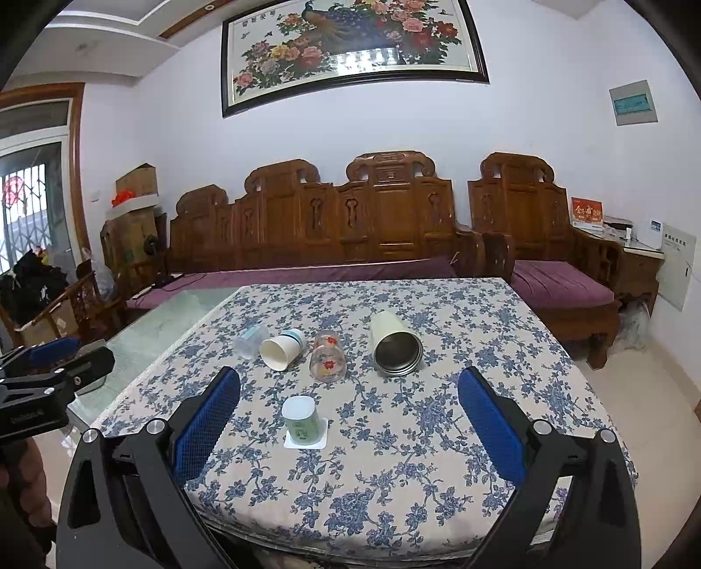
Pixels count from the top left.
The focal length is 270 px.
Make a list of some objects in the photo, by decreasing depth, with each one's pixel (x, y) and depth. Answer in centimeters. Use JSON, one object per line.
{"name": "cardboard box", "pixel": [142, 180], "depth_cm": 163.3}
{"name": "cardboard box", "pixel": [125, 235], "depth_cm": 152.0}
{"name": "wooden sofa", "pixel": [391, 206], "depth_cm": 150.2}
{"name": "wooden armchair", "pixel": [568, 275], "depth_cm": 102.5}
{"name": "clear plastic cup", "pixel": [247, 344], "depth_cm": 54.9}
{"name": "clear glass cup", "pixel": [327, 363], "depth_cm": 51.9}
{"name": "white paper cup", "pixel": [277, 352], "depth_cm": 51.5}
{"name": "white paper cup", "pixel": [396, 350], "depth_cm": 47.8}
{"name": "white paper cup", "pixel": [299, 413], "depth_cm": 33.7}

